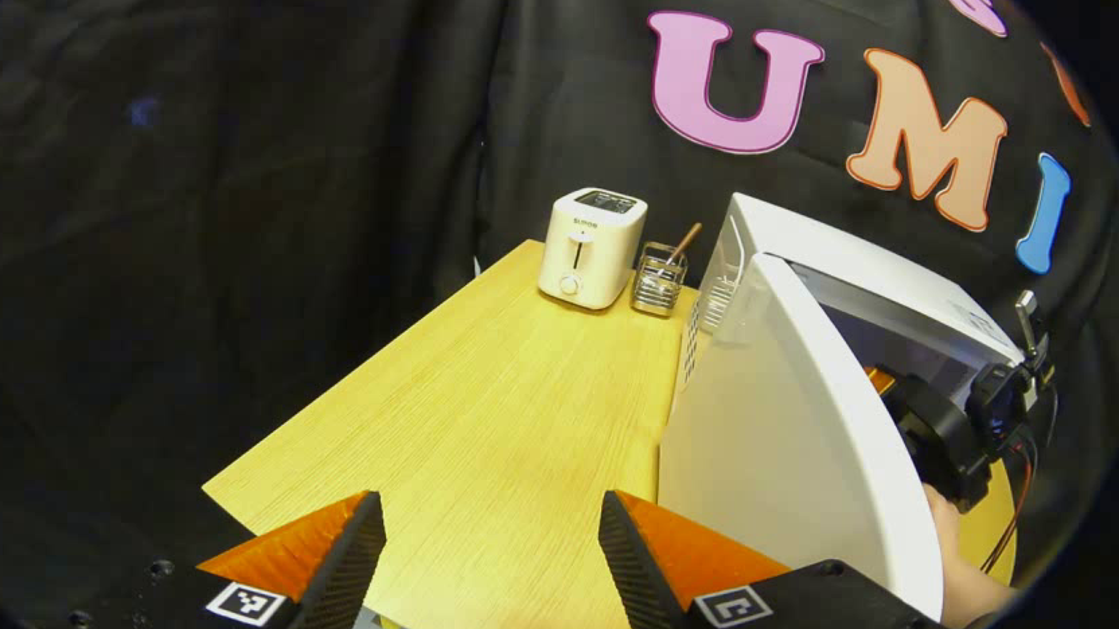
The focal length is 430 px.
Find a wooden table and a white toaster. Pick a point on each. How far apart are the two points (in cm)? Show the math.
Wooden table: at (471, 429), depth: about 39.7 cm
White toaster: at (589, 247), depth: about 58.2 cm
Gap in the image plane: about 27.6 cm
Depth gap = 58.2 - 39.7 = 18.5 cm
Distance = sqrt(gap in the image plane^2 + depth gap^2) = sqrt(27.6^2 + 18.5^2) = 33.2 cm
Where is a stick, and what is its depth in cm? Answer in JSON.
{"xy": [685, 242], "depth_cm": 67.5}
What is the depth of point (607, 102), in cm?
70.9
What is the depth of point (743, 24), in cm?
49.9
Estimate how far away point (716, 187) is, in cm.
68.4
